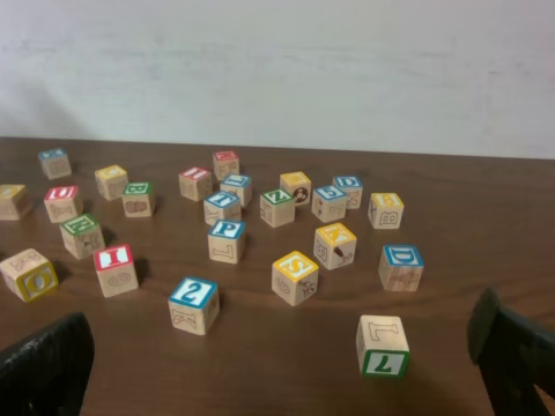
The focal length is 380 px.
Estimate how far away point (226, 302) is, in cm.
32.2
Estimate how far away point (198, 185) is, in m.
0.451
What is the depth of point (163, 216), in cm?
43.5
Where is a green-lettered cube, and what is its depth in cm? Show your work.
Pixel: (380, 335)
Opposite edges: (382, 316), (382, 377)
Apparent size = 377 - 316 = 61 px
Actual size ~ 4.2 cm
Distance from the camera = focal length * actual size / apparent size = 380 * 4.2 / 61 = 26.2 cm
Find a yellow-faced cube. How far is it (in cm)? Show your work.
Pixel: (334, 244)
Opposite edges: (334, 223), (334, 268)
Apparent size = 268 - 223 = 45 px
Actual size ~ 4.3 cm
Distance from the camera = focal length * actual size / apparent size = 380 * 4.3 / 45 = 36.3 cm
